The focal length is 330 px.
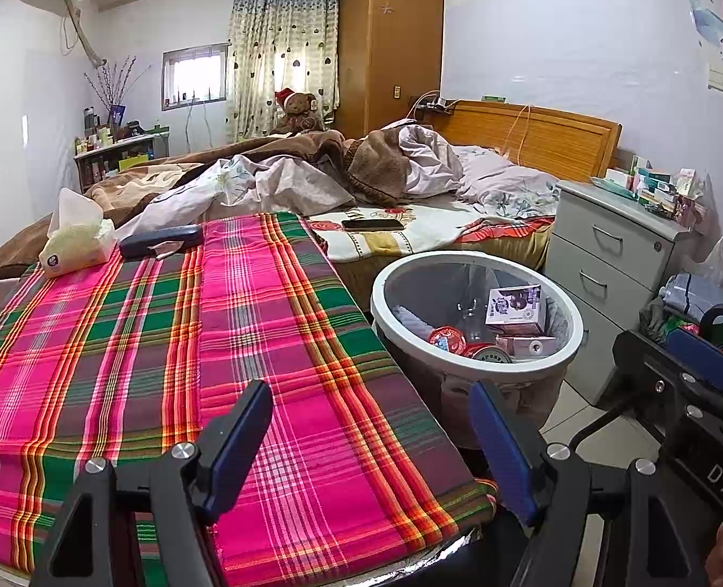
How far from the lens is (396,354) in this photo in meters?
0.30

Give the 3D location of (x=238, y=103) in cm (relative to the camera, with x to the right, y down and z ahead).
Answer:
(-98.0, -150.9, 219.2)

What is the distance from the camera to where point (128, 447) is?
0.558 feet

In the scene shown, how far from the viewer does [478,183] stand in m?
1.09

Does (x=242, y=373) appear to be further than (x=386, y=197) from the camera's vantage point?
No

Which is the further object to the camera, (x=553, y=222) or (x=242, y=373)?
(x=553, y=222)

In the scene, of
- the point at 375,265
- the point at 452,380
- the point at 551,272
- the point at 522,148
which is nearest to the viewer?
the point at 452,380

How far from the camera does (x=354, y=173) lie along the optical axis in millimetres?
1000

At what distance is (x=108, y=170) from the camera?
184.6cm

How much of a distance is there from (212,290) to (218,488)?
0.33 m

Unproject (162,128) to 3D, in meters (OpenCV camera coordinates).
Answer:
(-1.627, -1.351, 2.101)

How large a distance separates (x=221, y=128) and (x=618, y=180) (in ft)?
8.84

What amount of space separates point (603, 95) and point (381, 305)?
1379 mm

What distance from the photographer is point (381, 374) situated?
251 mm

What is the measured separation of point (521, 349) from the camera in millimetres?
307

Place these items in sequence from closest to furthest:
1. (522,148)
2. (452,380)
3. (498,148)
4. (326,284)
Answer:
(452,380) → (326,284) → (522,148) → (498,148)

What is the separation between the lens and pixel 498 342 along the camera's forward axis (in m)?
0.35

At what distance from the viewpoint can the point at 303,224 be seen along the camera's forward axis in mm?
538

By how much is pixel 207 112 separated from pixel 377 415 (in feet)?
9.31

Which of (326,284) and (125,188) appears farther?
(125,188)

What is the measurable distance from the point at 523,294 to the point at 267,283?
0.30 m

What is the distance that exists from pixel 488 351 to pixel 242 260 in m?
0.32

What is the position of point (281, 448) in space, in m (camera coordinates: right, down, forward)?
(-0.051, 0.098, 0.189)
